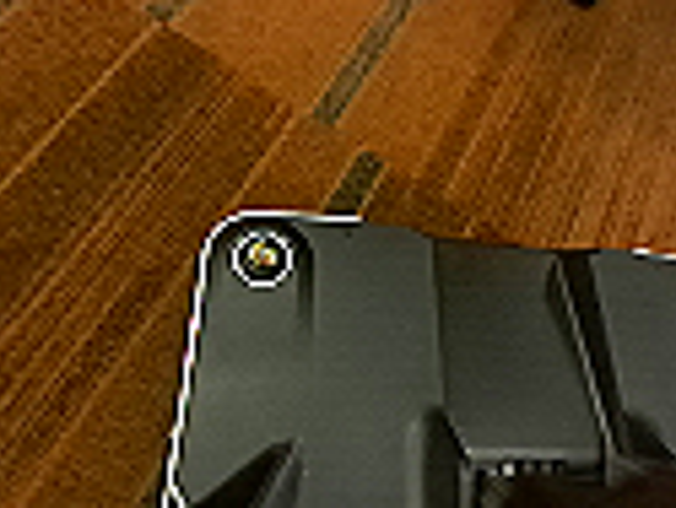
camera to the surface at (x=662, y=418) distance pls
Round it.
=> About 48 centimeters
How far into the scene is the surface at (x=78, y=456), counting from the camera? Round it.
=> About 64 centimeters
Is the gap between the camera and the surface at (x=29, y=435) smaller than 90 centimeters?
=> Yes
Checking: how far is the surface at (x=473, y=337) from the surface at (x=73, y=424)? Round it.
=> About 52 centimeters
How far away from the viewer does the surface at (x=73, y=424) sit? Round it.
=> About 65 centimeters
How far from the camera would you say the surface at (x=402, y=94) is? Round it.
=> About 88 centimeters
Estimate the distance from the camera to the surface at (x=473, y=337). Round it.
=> About 50 centimeters
